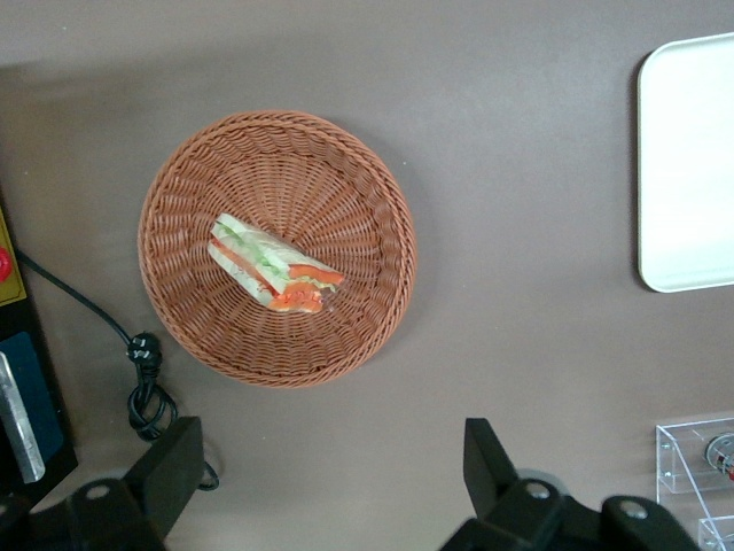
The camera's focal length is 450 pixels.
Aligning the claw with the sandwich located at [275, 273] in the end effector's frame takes 7.2 cm to the left and 1.9 cm up.
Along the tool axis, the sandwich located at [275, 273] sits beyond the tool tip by 24.5 cm.
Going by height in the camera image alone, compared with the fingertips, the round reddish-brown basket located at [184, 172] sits higher.
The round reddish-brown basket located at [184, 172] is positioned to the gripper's left.
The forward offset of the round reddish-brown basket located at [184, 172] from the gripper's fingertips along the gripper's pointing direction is 31.8 cm.
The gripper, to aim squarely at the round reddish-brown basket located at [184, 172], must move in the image up.
